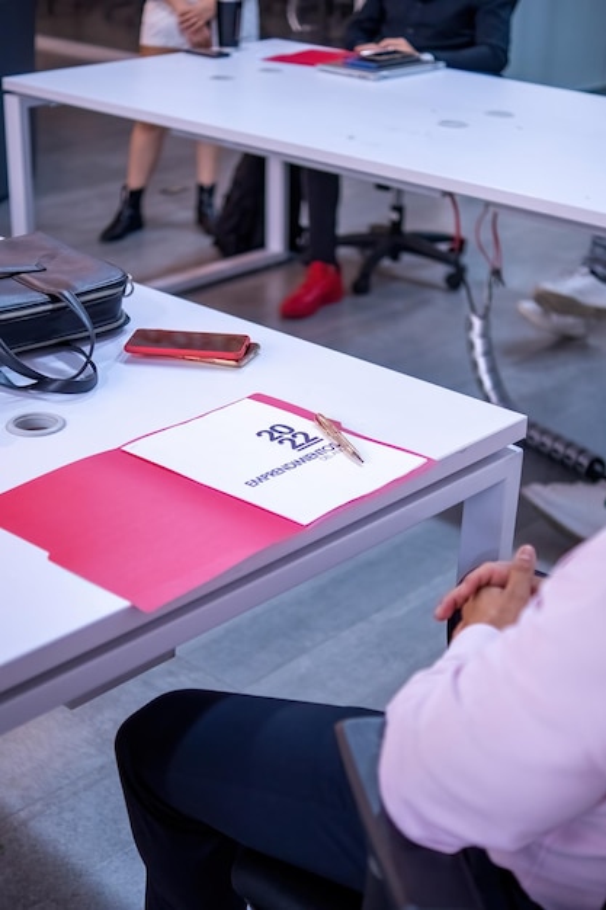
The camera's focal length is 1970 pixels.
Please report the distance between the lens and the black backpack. 485 cm
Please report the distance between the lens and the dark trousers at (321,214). 451 cm
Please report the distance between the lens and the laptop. 399 cm
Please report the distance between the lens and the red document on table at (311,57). 420 cm
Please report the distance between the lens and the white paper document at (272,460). 247 cm
